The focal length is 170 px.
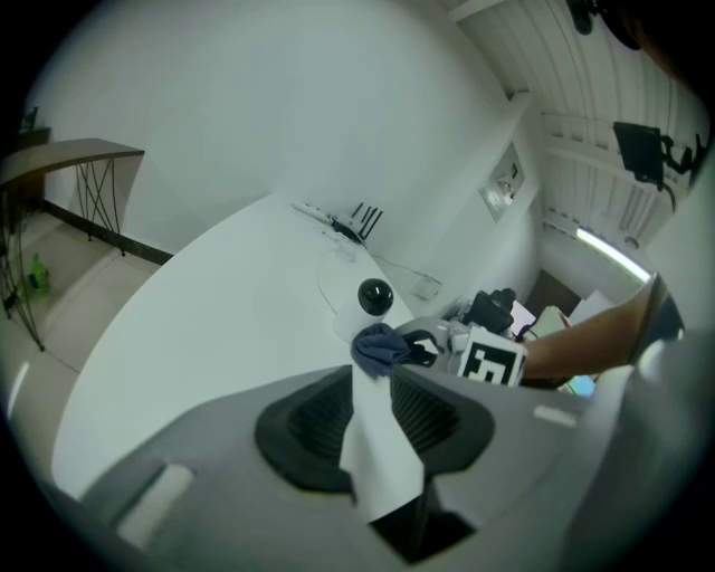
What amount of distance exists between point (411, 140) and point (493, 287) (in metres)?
2.109

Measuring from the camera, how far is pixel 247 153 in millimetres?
666

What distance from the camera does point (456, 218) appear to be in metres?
1.088

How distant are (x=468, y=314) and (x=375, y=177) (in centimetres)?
166.9

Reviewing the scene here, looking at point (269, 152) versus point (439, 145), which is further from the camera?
point (439, 145)

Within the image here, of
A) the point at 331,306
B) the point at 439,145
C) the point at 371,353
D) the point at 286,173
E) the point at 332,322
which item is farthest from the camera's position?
the point at 439,145

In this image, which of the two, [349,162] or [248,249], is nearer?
[248,249]

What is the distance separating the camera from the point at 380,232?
1214 millimetres

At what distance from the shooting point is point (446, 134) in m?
0.889

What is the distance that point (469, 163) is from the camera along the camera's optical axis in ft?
3.353

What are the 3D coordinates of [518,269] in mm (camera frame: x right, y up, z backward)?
(2478, 217, -2122)

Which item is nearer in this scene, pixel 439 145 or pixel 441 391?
pixel 441 391

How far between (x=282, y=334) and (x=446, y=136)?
4.875 feet

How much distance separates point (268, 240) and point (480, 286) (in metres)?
2.193

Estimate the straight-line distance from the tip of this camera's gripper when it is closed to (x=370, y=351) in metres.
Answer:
0.137

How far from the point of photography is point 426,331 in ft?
0.760

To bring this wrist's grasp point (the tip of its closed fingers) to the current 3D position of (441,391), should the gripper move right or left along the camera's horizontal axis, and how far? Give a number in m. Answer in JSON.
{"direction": "right", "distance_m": 0.028}

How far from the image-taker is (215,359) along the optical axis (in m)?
0.133

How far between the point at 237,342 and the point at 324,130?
3.556ft

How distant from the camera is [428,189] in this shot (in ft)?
3.651

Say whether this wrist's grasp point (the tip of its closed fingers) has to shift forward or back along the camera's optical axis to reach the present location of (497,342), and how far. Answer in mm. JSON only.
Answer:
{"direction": "forward", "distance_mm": 33}

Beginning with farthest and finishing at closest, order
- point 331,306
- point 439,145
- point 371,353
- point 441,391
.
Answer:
point 439,145, point 331,306, point 371,353, point 441,391

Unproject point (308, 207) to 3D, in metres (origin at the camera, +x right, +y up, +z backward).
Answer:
(-0.313, 0.436, -0.889)

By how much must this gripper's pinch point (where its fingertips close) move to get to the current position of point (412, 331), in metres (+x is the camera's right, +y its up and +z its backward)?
(0.066, -0.019, -0.134)

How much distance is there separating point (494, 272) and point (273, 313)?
2.292 m

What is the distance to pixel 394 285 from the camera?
4.278ft

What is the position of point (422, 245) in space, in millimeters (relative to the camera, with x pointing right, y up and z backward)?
(455, 294, -1239)
